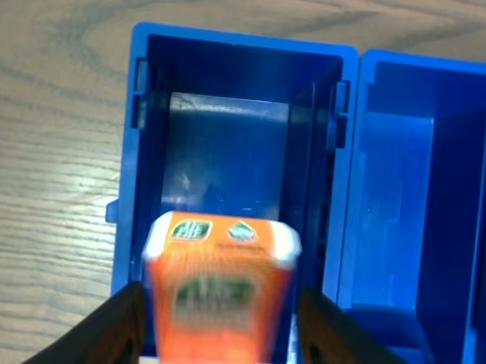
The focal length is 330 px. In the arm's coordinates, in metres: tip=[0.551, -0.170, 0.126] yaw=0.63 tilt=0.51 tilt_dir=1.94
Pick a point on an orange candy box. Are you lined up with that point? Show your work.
Orange candy box: pixel (221, 272)
Where the gripper would land: (215, 304)
Gap right in the picture ≈ 0.000 m
Gap up in the picture ≈ 0.015 m
Picture right, in the arm's axes = (cos(yaw), sin(yaw)) = (cos(0.63), sin(0.63)) = (0.808, 0.589)
Picture up, in the arm's axes = (-sin(yaw), cos(yaw)) = (-0.589, 0.808)
Move = gap right × picture right + gap up × picture up = 0.000 × (0.808, 0.589) + 0.015 × (-0.589, 0.808) = (-0.009, 0.012) m
New position = tip + move = (0.551, -0.170) + (-0.009, 0.012) = (0.542, -0.158) m
Length of the move = √((-0.009)² + 0.012²) = 0.015 m
Lined up (within 0.02 m)? 0.015 < 0.02, so yes
